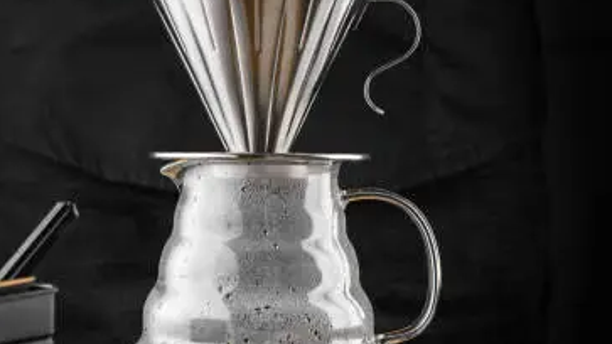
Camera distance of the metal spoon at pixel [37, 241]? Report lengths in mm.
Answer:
1042 mm.
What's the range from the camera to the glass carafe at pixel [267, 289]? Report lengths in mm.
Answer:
1104 mm.
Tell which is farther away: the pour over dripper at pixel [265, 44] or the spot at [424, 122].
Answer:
The spot at [424, 122].
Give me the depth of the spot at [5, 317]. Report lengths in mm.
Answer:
992 mm.
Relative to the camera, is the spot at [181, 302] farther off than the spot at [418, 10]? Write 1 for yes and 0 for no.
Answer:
0
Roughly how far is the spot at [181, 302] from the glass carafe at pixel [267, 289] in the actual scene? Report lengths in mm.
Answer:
42 mm.
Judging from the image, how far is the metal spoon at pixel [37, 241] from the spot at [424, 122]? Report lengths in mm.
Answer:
696 mm.
